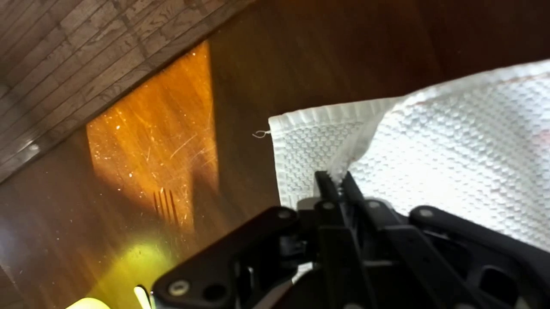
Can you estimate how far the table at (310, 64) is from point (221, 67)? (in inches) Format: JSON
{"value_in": 2.4}

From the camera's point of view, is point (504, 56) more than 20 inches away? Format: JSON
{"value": false}

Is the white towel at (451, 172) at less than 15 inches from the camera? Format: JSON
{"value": true}

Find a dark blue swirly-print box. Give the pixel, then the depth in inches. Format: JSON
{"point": null, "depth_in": null}

